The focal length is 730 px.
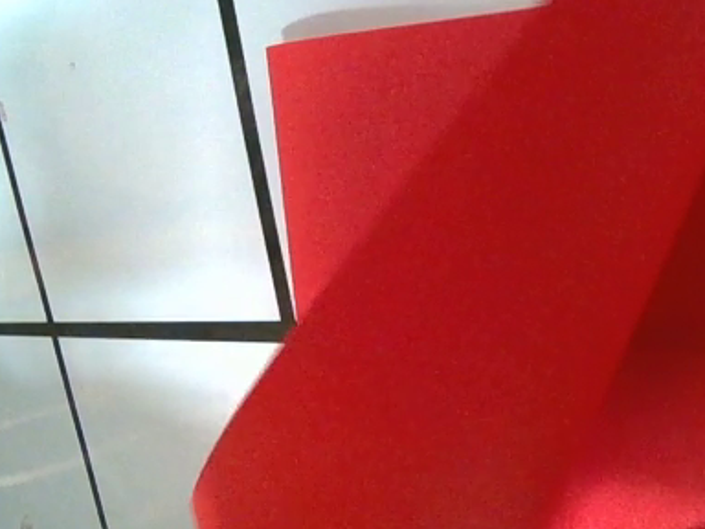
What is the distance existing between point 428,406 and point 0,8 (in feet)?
0.48

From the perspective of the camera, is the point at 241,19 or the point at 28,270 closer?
the point at 241,19

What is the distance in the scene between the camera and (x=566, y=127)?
3.22 inches

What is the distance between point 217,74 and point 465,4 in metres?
0.05

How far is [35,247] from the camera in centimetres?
19.6

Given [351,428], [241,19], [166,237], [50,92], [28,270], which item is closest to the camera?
[351,428]

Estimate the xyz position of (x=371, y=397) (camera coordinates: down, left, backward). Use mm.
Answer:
(18, -3, -98)

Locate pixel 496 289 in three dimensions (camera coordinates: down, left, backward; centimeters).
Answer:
(0.3, -1.8, -8.9)

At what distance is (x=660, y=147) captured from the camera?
75mm

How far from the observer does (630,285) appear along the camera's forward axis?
8.0 centimetres

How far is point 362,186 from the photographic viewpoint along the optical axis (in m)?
0.11

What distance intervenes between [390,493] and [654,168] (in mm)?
55

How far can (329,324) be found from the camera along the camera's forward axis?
10.0cm

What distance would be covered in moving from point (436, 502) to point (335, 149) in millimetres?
54

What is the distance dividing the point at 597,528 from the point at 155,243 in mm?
104

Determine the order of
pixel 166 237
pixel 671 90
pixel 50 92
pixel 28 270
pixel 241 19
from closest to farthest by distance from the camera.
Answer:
1. pixel 671 90
2. pixel 241 19
3. pixel 166 237
4. pixel 50 92
5. pixel 28 270

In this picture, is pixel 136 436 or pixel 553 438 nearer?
pixel 553 438

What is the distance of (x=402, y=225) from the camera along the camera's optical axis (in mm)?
96

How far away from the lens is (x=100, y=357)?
183mm

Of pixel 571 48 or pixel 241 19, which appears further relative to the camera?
pixel 241 19

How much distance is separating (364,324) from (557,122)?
3.6 cm

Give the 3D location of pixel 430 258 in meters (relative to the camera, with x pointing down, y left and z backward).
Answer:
(-0.001, -0.010, -0.094)

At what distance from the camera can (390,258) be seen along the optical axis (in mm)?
97
